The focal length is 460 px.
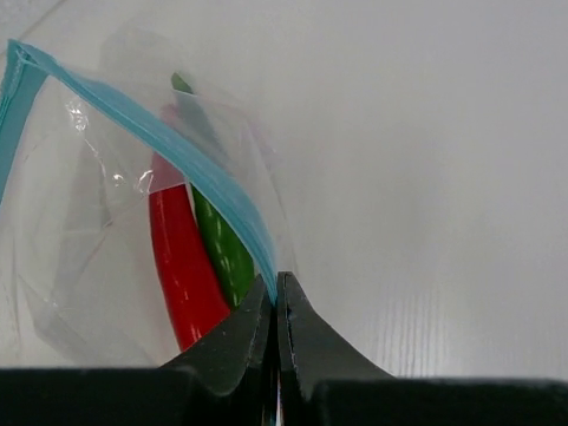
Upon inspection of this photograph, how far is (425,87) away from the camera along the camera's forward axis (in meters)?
0.351

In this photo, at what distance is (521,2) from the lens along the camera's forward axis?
0.368 meters

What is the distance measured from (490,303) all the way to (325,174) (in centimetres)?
14.6

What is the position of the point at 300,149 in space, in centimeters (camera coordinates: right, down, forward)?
(1.2, -4.7, 34.2)

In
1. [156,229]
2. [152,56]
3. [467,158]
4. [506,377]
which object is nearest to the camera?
[156,229]

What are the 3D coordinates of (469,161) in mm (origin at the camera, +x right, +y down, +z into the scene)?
(136, -38, 337)

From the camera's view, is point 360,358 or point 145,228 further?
point 145,228

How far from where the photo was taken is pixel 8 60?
351 millimetres

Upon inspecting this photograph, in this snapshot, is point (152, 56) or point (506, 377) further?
point (152, 56)

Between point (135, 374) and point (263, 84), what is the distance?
0.339 m

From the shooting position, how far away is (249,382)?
6.9 cm

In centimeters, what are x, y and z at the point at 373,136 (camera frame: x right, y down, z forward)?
(6.6, -5.7, 34.3)

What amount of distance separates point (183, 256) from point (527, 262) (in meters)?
0.234

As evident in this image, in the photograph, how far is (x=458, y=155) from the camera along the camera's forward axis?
1.110ft

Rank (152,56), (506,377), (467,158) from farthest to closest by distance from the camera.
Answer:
(152,56) → (467,158) → (506,377)

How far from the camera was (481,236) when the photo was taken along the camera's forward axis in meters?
0.324

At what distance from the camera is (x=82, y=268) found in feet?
1.028

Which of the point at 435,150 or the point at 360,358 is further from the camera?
the point at 435,150

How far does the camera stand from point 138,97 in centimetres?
34.7

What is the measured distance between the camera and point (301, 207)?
0.332m

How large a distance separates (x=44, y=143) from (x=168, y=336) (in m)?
0.164

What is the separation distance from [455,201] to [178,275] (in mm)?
199

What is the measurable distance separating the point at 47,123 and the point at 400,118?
257 millimetres
